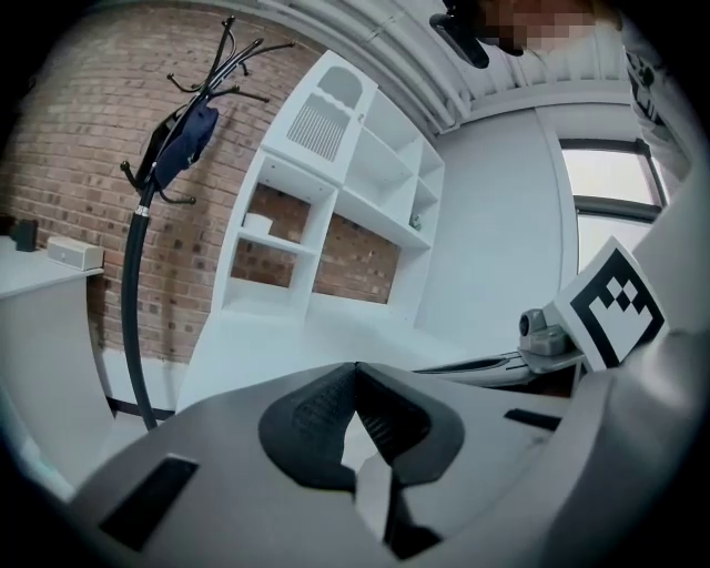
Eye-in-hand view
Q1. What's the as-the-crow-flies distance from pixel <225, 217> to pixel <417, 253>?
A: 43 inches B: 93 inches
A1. A

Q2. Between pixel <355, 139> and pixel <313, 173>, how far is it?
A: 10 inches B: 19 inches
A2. A

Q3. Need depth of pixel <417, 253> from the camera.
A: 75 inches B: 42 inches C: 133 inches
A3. B

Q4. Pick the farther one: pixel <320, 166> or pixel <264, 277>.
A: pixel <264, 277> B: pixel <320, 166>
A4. A

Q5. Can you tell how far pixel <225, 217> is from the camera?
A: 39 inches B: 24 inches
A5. B

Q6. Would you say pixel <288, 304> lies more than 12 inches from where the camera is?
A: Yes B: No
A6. A

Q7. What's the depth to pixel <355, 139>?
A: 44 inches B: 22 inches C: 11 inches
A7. B

